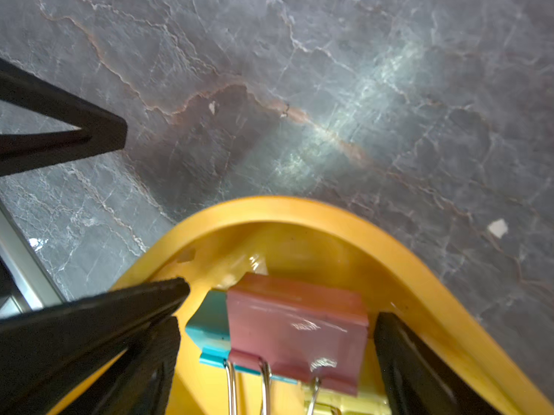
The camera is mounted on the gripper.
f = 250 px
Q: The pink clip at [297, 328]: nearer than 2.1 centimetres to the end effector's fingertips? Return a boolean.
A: true
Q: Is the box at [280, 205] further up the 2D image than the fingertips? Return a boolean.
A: true
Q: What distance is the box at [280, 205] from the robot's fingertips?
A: 5.7 centimetres
